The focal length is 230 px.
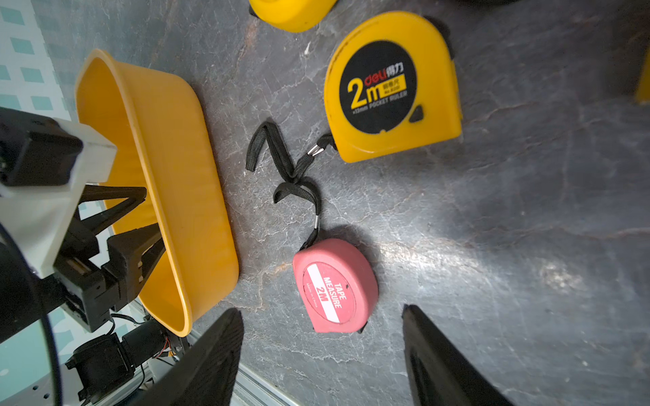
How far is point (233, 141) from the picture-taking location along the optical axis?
209mm

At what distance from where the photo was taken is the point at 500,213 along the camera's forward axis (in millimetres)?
107

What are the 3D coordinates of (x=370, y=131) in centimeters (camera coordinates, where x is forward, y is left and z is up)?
(10.7, -2.4, 2.8)

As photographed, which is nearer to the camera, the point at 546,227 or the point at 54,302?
the point at 546,227

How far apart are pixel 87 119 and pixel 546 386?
429 mm

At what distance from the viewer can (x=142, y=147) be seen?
171 mm

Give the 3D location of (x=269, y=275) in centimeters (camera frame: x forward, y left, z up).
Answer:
(22.5, 5.0, -7.3)

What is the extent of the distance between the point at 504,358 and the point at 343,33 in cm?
18.7

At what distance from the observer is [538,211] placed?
0.099 metres

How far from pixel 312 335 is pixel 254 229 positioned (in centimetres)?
10.6

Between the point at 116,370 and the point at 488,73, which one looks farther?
the point at 116,370

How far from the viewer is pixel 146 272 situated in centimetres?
21.8

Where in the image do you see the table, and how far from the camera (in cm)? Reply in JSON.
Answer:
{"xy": [493, 246], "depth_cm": 11.2}

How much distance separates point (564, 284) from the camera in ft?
0.327

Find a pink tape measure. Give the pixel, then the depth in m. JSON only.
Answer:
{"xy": [334, 284], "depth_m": 0.152}

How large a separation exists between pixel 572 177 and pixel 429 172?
0.171 feet

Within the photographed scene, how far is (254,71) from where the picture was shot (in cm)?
17.5

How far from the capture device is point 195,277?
0.649 feet

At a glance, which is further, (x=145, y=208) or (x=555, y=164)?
(x=145, y=208)
